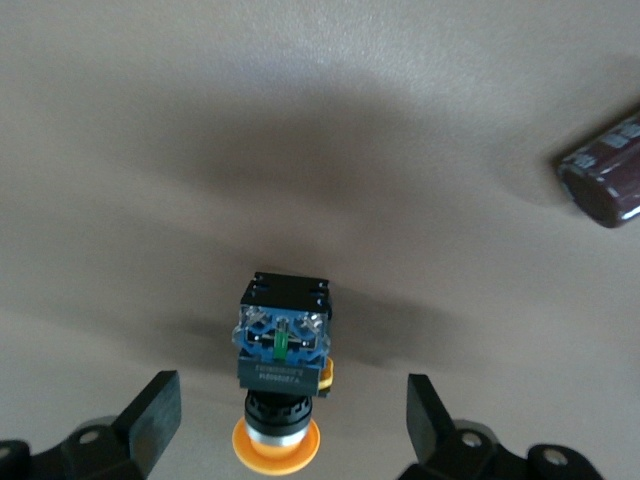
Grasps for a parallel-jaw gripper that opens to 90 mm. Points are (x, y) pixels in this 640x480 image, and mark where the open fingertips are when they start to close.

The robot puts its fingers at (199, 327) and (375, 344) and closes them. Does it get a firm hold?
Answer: Yes

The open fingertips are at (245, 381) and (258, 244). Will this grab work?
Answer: Yes

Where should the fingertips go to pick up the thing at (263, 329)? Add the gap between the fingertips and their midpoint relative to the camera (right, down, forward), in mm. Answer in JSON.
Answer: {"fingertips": [[215, 312], [360, 339]], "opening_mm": 63, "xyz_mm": [-15, 36, 166]}

